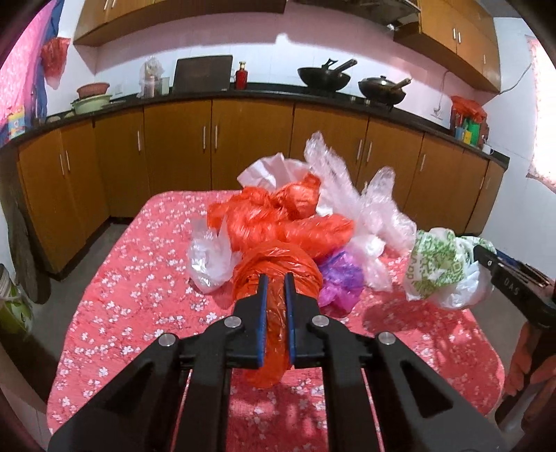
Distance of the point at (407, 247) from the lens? 0.310 m.
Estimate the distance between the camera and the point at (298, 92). 1.263 m.
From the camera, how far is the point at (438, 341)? 0.175 m.
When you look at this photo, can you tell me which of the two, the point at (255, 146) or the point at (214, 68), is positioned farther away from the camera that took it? The point at (214, 68).
